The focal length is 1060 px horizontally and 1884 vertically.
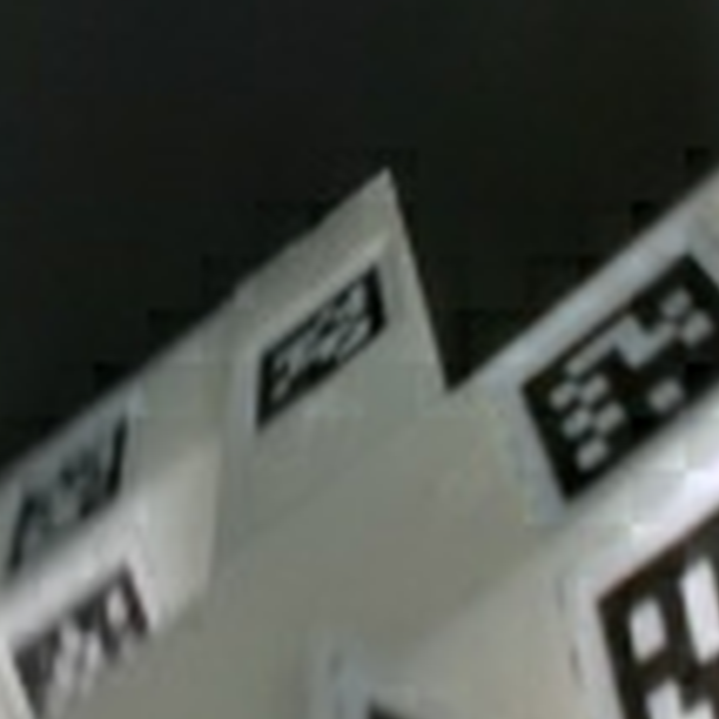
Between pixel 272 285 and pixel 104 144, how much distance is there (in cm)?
3.1

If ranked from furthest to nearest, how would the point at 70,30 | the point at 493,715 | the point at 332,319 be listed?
the point at 70,30
the point at 332,319
the point at 493,715

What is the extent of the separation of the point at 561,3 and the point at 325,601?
0.099 metres

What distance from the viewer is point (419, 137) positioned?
185 millimetres

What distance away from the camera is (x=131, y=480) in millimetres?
159

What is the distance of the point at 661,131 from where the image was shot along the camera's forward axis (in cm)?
18.8

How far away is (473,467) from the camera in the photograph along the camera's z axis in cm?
10.6

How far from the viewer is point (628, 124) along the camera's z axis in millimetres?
187

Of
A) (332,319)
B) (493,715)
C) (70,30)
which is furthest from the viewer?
(70,30)

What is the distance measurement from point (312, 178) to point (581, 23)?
4.9 centimetres

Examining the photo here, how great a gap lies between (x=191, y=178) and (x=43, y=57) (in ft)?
0.086

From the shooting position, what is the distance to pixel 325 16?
7.09 inches

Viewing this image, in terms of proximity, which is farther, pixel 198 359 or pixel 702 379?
pixel 198 359

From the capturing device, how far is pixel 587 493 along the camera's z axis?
0.308ft

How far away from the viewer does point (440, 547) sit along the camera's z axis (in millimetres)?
101

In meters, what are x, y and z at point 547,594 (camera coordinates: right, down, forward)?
(0.016, 0.012, 0.092)

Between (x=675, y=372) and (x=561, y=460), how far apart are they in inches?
0.45

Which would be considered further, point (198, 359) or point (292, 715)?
point (198, 359)

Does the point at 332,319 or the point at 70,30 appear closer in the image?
the point at 332,319

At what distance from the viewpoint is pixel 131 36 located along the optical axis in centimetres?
17.8

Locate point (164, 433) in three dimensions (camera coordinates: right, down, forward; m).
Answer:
(-0.030, 0.006, 0.162)

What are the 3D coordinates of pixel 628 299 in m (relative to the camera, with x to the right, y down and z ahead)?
(0.028, -0.003, 0.109)

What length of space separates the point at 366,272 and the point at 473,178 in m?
0.046
